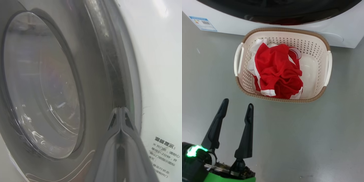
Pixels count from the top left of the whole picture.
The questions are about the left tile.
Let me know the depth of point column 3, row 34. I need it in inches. 10 in
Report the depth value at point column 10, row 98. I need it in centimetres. 33 cm
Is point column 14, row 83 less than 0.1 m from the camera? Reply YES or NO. NO
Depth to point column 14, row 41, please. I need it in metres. 0.25 m
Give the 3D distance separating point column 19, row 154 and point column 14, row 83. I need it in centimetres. 17 cm
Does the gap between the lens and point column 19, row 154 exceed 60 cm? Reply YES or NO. NO
